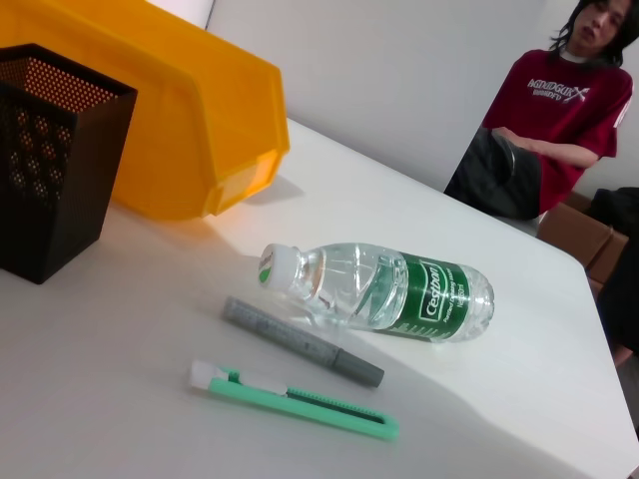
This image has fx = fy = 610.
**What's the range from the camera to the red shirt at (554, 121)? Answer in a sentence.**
The red shirt at (554, 121) is at a depth of 202.9cm.

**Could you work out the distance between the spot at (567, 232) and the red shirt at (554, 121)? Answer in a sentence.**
The segment joining the spot at (567, 232) and the red shirt at (554, 121) has a length of 68.1cm.

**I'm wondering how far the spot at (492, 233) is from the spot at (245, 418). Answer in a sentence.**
The distance separating the spot at (245, 418) and the spot at (492, 233) is roughly 50.7cm.

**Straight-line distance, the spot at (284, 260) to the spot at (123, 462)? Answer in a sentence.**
Going straight from the spot at (284, 260) to the spot at (123, 462) covers 16.6cm.

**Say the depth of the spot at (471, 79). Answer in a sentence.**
In camera coordinates, the spot at (471, 79) has a depth of 78.7cm.

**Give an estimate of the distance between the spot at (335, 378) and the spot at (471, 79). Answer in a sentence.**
Measured in 3D, the distance from the spot at (335, 378) to the spot at (471, 79) is 53.4cm.

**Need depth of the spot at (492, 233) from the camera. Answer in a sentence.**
Along the camera's viewing axis, the spot at (492, 233) is 75.1cm out.

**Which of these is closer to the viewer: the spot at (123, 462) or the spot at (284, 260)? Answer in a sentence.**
In the depth comparison of the spot at (123, 462) and the spot at (284, 260), the closer one is the spot at (123, 462).

